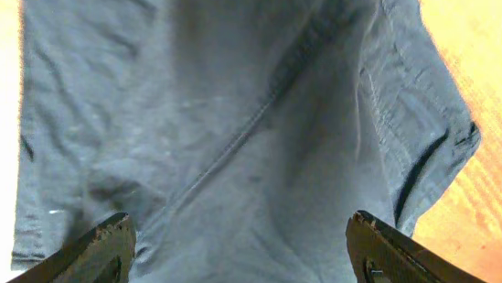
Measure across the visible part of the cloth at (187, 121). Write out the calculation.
True span ≈ 41.5 cm
Endpoints: (21, 121), (472, 121)
Span in pixels = 472 - 21 = 451 px
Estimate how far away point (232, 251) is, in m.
0.215
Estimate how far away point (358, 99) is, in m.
0.218
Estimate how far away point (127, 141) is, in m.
0.205
